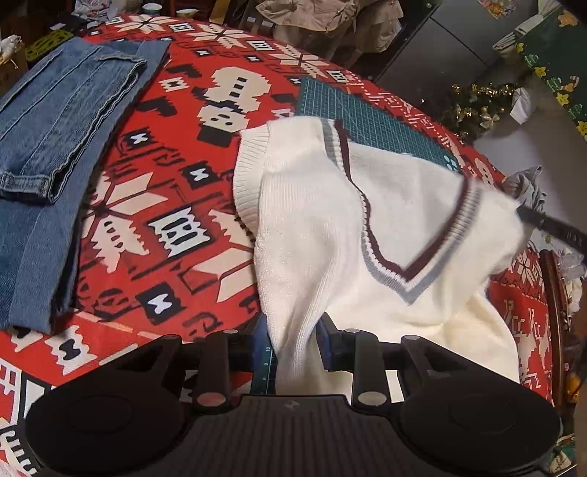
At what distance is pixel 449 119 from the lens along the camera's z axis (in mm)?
1142

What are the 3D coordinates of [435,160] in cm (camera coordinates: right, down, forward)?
(21.5, -14.2, 35.4)

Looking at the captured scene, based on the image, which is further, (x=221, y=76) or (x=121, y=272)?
(x=221, y=76)

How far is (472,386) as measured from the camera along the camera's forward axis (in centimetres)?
5.4

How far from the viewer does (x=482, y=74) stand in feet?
3.29

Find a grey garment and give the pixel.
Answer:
(528,184)

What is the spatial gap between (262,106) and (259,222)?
159 millimetres

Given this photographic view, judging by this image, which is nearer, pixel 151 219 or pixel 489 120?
pixel 151 219

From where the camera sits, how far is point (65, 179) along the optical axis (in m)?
0.13

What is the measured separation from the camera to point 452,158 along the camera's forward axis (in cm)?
38.8

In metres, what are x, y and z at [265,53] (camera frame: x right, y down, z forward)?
(-0.038, -0.280, 0.302)

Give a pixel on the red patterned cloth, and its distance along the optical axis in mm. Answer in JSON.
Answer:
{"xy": [176, 206], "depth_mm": 180}

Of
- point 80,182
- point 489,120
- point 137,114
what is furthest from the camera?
point 489,120

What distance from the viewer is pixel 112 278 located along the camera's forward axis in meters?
0.14

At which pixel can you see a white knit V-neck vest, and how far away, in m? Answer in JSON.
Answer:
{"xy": [385, 228], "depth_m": 0.182}

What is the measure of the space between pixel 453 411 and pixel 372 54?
172.4cm

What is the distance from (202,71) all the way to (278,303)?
266 mm

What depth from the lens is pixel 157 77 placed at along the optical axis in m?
0.22

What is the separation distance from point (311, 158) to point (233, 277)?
9.8cm

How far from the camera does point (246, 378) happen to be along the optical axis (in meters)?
0.15

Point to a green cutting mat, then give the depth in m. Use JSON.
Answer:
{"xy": [371, 121], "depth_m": 0.320}
